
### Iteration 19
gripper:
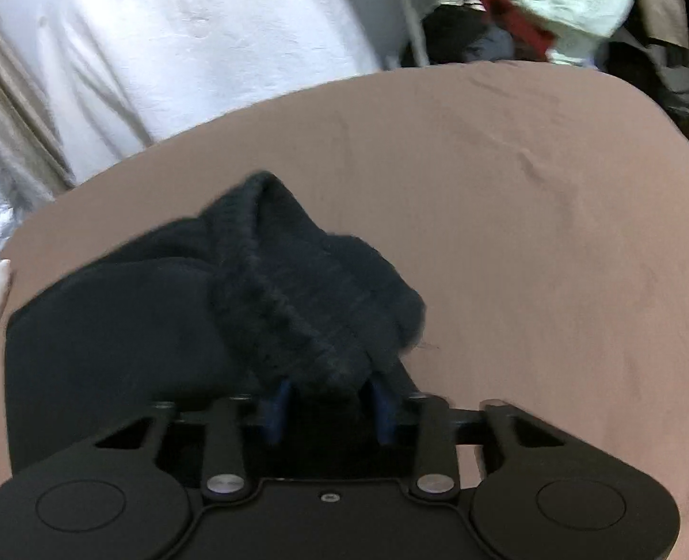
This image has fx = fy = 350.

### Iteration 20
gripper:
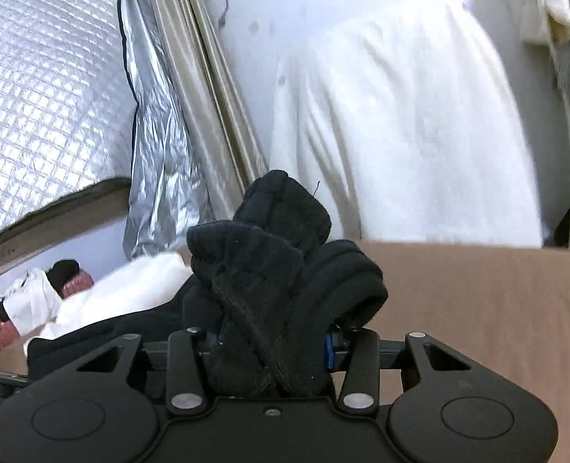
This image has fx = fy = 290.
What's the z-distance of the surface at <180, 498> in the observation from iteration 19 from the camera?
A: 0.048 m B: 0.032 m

A

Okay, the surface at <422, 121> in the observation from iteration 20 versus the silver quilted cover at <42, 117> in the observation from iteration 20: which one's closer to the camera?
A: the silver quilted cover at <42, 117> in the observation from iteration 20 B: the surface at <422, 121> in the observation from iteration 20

B

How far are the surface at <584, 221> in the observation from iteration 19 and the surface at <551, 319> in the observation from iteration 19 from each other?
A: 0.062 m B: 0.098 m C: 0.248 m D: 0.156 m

B

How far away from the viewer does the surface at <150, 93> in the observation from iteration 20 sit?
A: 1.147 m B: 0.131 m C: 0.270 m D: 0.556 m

A

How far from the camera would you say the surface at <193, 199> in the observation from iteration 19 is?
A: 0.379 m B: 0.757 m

A

